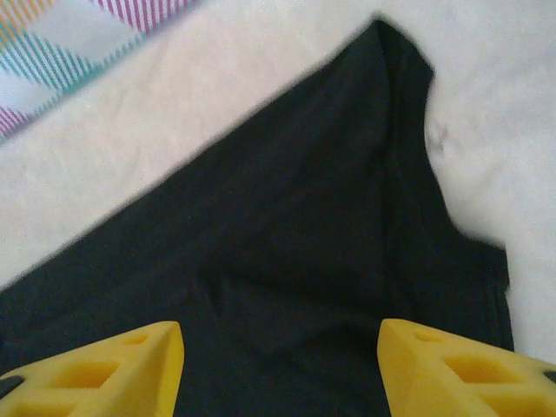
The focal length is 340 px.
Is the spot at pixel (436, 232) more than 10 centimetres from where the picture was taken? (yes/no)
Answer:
yes
